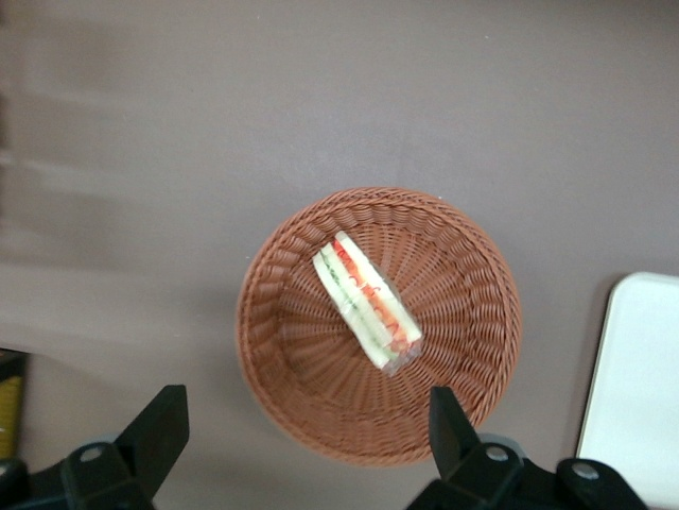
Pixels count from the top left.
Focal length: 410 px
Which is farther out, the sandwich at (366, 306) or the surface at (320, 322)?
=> The surface at (320, 322) is the more distant one.
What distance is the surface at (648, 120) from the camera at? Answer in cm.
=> 45.6 centimeters or so.
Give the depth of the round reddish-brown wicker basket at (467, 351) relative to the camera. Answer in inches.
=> About 18.2 inches.
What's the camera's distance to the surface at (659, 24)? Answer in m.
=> Around 0.449 meters.
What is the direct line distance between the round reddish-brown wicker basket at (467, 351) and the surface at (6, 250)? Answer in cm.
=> It's about 54.3 centimeters.
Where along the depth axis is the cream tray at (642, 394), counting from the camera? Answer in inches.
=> 18.8 inches or so.
